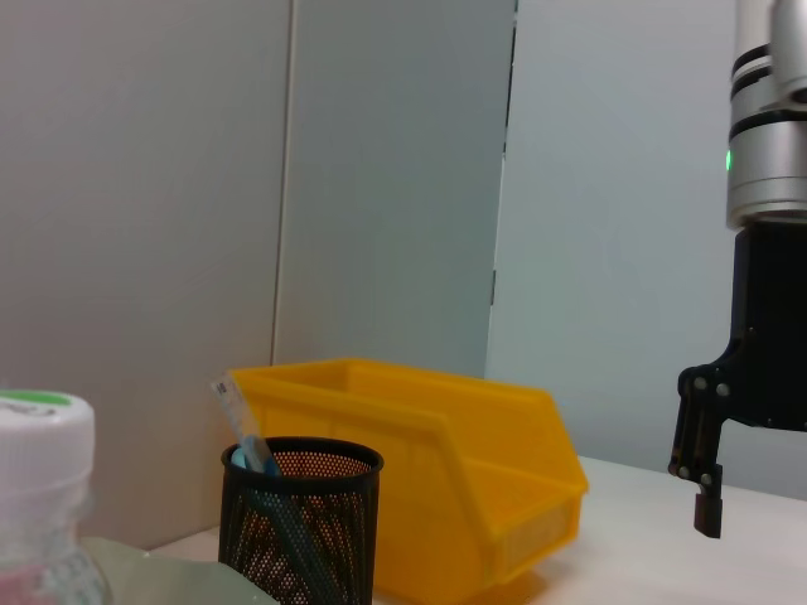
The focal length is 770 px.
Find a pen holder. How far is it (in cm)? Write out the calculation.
Location: (298, 530)
Opposite edges: (221, 518), (376, 524)
Size in the image = √((376 - 221)² + (524 - 518)²) = 155 px
Actual size ≈ 7.6 cm
Depth = focal length · actual size / size in the image = 770 · 7.6 / 155 = 37.8 cm
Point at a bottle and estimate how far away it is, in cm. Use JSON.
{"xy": [46, 427], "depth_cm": 13.1}
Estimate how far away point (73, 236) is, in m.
0.458
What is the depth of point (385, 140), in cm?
72.0
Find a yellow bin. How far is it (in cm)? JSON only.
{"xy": [472, 427], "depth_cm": 57.5}
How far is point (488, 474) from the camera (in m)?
0.563
